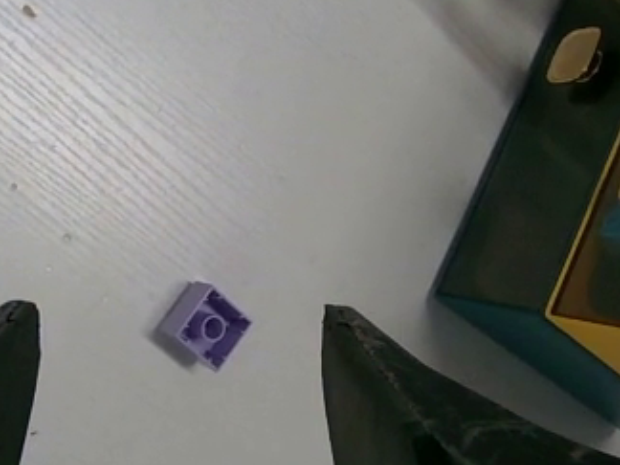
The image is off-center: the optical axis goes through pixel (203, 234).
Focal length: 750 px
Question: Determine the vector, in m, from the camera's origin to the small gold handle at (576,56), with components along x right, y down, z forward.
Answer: [0.223, -0.107, 0.447]

